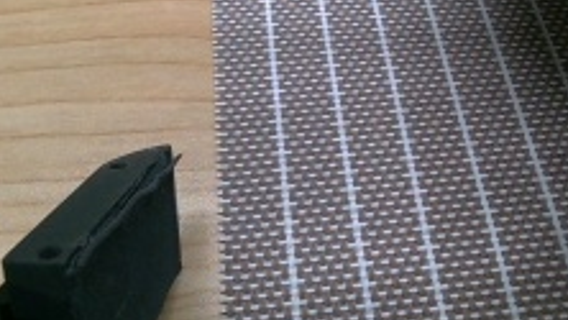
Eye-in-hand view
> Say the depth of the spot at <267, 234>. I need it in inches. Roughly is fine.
Roughly 4in from the viewpoint.
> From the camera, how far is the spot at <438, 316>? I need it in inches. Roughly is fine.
Around 4in.
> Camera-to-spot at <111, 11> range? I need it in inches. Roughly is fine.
Roughly 5in.
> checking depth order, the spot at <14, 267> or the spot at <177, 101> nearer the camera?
It looks like the spot at <14, 267> is nearer.
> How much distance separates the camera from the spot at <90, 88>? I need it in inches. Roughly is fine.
5in, roughly.
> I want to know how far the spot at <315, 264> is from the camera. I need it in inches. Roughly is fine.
I'd say 4in.
